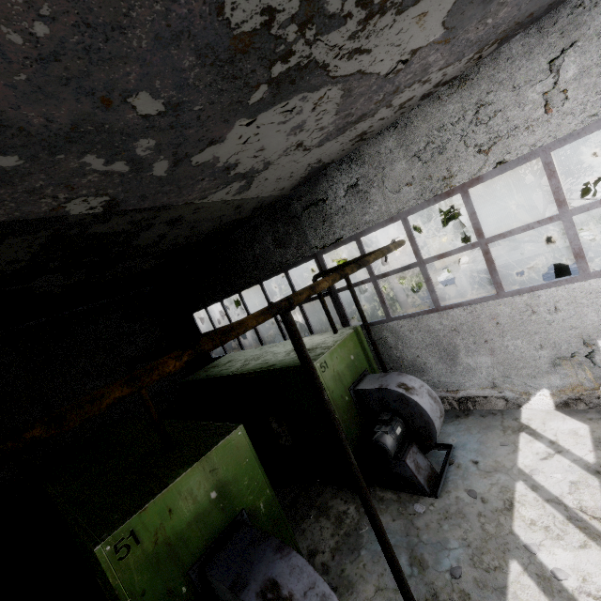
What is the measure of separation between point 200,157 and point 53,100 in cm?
208

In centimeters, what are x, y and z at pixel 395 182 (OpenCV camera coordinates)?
(215, -265, 677)

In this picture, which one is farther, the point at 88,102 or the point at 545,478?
the point at 545,478

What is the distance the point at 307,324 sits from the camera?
9828mm

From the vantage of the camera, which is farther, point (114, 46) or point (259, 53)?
point (259, 53)

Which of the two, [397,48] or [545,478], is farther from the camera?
[545,478]

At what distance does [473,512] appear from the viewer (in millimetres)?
4957

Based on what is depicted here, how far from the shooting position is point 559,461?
519 cm

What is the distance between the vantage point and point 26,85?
7.69 ft

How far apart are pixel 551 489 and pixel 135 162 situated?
25.8 feet

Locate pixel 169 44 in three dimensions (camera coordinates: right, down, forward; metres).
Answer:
(-1.09, -2.13, 2.51)

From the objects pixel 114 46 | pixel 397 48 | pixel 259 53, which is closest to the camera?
pixel 114 46

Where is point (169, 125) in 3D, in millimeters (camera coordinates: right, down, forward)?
(-1527, -2041, 3502)

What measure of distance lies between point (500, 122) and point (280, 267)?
20.9 ft

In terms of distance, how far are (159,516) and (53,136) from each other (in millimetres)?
4213

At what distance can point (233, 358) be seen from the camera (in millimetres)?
10062

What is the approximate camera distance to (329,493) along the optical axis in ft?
21.9

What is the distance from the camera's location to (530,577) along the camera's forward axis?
152 inches

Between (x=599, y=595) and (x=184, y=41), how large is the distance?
7.16 metres

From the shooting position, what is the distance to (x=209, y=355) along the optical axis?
14.2m

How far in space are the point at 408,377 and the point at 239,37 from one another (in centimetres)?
606

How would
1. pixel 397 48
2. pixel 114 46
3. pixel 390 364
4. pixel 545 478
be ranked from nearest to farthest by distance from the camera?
1. pixel 114 46
2. pixel 397 48
3. pixel 545 478
4. pixel 390 364

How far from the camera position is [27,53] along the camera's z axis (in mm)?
2117
